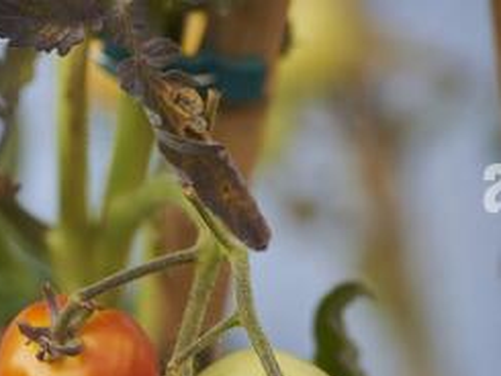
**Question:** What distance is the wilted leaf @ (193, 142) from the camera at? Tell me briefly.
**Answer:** From the viewpoint of this photo, the wilted leaf @ (193, 142) is 0.704 meters away.

